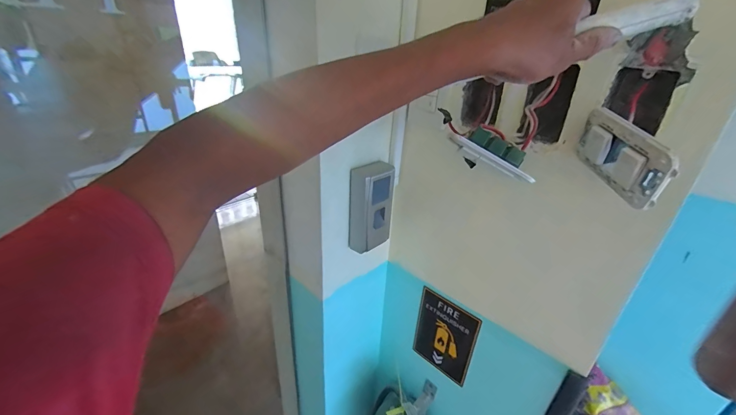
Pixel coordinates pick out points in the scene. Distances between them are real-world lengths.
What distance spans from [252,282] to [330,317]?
1.624 metres

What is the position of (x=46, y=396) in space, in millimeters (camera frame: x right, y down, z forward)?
(-147, 86, 141)

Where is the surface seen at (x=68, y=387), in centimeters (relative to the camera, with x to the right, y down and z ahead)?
(-14.3, 8.6, 14.7)

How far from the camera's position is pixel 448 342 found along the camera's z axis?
62.3 cm

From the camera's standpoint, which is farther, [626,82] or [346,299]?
[346,299]

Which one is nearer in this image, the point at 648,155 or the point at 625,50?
the point at 648,155

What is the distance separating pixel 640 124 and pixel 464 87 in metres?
0.213

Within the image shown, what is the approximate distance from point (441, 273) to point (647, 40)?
0.428 meters

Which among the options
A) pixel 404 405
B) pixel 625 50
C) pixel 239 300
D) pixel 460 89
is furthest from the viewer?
pixel 239 300

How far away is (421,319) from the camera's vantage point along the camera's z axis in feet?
2.146

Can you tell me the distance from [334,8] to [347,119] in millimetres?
257

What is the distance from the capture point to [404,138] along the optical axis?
1.782 feet

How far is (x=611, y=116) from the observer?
322 mm

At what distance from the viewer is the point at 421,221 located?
58.4 cm

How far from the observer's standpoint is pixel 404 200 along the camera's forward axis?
23.34 inches

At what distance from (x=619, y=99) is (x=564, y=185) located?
11.4 centimetres

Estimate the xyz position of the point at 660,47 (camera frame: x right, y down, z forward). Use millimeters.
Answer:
(294, -160, 314)

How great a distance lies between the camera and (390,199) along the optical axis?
547 millimetres

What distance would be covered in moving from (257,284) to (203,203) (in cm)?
198.8

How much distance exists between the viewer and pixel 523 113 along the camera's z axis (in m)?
0.411

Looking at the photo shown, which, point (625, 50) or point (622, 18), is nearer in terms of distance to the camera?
point (622, 18)

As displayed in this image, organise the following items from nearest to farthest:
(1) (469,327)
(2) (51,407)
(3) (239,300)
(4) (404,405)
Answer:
1. (2) (51,407)
2. (1) (469,327)
3. (4) (404,405)
4. (3) (239,300)

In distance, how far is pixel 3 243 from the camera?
0.504 ft
